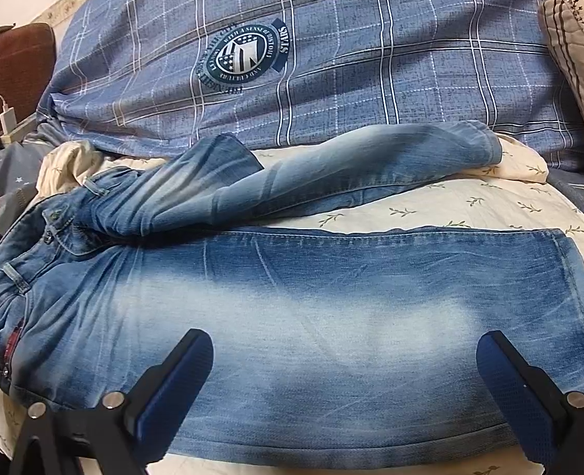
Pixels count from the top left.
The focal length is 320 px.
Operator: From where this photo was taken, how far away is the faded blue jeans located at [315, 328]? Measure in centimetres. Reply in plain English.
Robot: It's 20.9cm away.
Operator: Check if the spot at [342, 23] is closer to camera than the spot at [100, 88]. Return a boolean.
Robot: True
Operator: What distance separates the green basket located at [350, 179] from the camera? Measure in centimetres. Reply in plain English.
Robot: I can't answer that: there isn't a green basket in the photo.
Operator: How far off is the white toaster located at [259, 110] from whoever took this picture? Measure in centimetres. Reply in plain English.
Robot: I can't see the white toaster here.
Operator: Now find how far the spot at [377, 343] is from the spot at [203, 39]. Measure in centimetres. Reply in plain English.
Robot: Roughly 54.9cm in a straight line.
